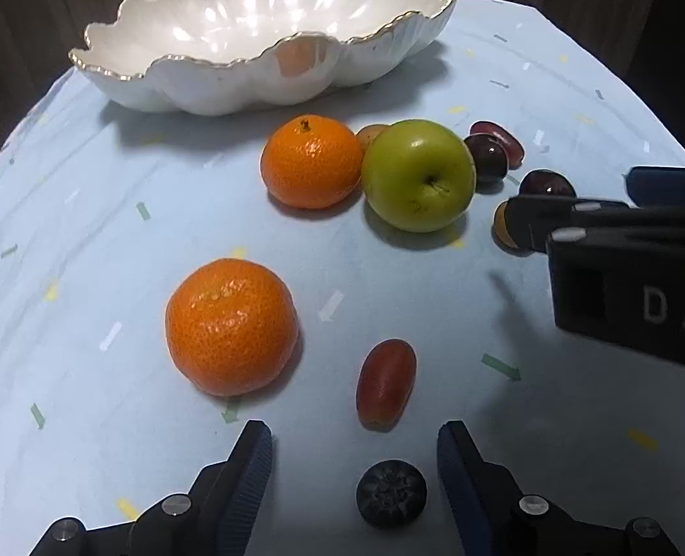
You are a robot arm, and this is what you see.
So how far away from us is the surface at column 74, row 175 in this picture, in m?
It's about 0.213 m away.

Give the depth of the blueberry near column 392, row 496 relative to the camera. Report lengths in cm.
10.2 cm from the camera.

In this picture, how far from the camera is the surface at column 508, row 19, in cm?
33.9 cm or so.

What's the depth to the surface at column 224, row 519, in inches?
I'd say 2.8 in.

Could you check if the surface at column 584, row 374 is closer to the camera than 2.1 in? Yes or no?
no

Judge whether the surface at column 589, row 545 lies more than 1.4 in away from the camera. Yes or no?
yes

